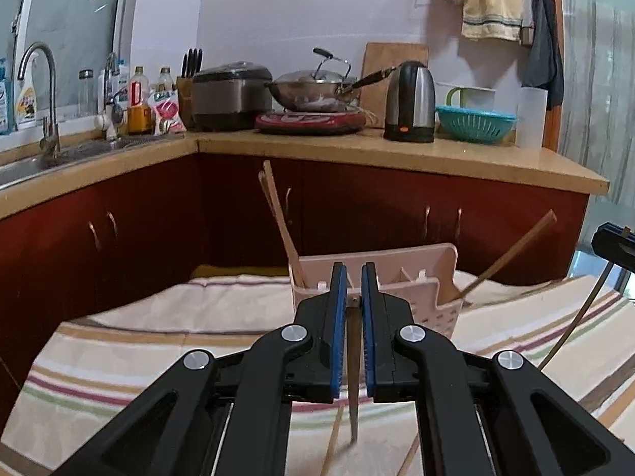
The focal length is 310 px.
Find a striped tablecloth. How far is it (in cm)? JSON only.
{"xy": [151, 355], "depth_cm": 30.2}
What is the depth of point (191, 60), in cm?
105.7
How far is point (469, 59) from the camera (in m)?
1.09
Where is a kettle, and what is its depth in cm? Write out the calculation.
Position in the image: (410, 101)
Edges: (386, 100), (435, 103)
Size in the image = √((435 − 386)² + (103 − 100)²) = 49 px
True size ≈ 13.7 cm
Distance from the camera = focal length × true size ÷ size in the image = 310 × 13.7 ÷ 49 = 86.7 cm
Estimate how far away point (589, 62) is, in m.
1.13
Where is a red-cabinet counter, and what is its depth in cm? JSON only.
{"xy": [405, 157], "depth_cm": 69.1}
